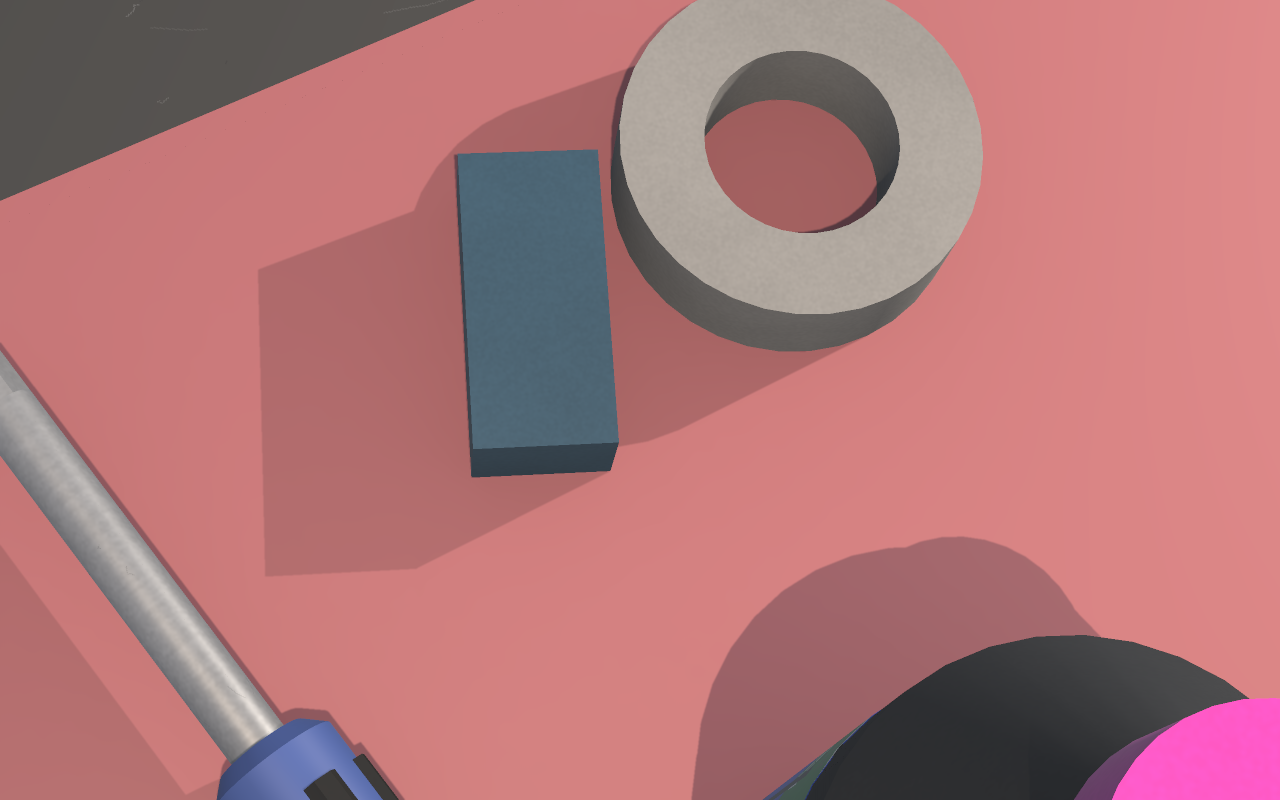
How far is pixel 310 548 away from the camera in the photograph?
1.118 ft

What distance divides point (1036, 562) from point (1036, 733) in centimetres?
15.3

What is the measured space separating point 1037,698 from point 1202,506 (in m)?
0.159

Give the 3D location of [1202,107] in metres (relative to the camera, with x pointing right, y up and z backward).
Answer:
(0.099, 0.051, -0.378)

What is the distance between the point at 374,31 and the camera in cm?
69.0

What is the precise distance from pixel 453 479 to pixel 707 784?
0.063 meters

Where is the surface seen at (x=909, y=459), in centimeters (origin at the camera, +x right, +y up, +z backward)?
(4.4, -1.0, -35.4)

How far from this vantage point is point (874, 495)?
1.154 feet

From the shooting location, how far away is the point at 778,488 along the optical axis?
0.351 meters

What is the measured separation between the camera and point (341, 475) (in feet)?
1.131

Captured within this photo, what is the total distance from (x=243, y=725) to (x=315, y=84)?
4.40 inches

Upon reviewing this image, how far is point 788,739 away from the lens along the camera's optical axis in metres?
0.339

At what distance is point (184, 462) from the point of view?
34.3 cm

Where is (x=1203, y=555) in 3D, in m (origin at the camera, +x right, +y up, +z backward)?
(0.093, -0.026, -0.354)

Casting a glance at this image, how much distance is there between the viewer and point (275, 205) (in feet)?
1.171

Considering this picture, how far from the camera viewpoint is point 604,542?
0.345 m

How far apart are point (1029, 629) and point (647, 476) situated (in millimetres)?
66

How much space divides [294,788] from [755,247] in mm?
110
